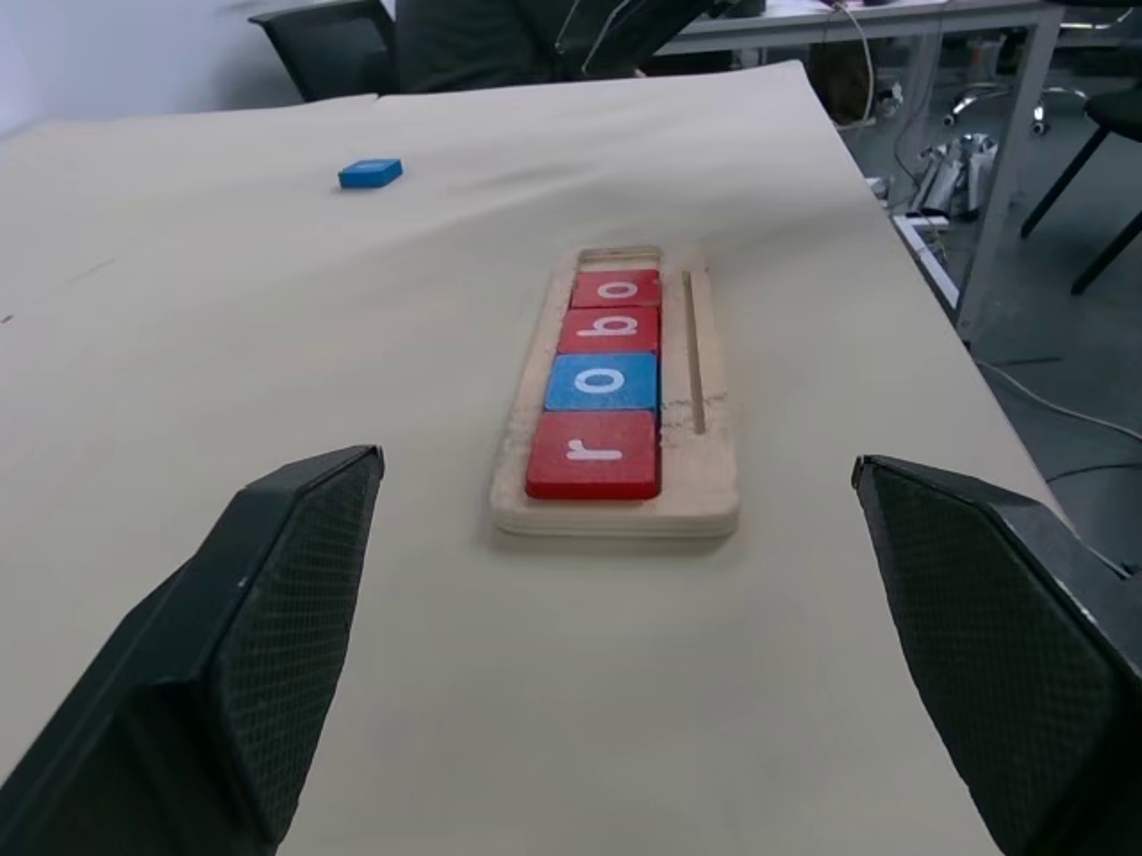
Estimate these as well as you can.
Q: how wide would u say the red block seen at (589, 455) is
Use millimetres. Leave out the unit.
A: 32
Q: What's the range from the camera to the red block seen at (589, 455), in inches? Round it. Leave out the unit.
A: 7
